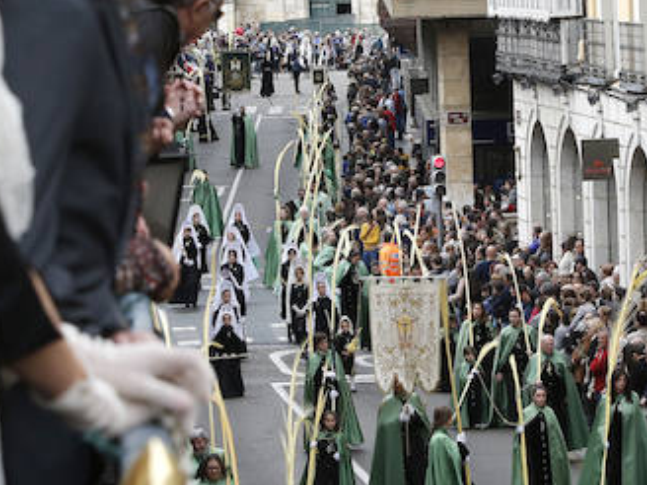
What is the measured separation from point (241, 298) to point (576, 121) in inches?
319

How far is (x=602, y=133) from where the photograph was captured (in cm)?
4415

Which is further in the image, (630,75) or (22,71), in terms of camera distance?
(630,75)

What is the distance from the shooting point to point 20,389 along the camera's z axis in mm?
3651

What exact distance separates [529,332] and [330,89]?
129 ft

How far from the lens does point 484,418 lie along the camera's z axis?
113 feet

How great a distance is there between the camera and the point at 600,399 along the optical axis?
2870 cm

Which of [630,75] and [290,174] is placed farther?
[290,174]

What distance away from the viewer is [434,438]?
2567 cm

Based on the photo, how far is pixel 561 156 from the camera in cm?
4816

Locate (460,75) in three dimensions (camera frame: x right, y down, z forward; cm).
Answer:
(295, -358, 5886)

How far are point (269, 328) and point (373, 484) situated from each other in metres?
16.5

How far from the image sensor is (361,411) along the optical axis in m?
36.2

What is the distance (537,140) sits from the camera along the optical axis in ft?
166

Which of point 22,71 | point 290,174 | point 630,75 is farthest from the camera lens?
point 290,174

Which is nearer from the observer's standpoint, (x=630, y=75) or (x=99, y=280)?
(x=99, y=280)

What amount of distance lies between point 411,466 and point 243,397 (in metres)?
8.54

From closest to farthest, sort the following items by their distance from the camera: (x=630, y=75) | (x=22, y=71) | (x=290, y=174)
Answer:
(x=22, y=71), (x=630, y=75), (x=290, y=174)

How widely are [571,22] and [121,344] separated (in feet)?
138

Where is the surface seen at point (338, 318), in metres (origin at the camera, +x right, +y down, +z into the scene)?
(0.19, 0.99, 35.75)

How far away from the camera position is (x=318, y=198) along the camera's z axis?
49.7 metres

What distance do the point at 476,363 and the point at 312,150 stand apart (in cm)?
2050

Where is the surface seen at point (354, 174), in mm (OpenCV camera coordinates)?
(625, -1388, 55919)
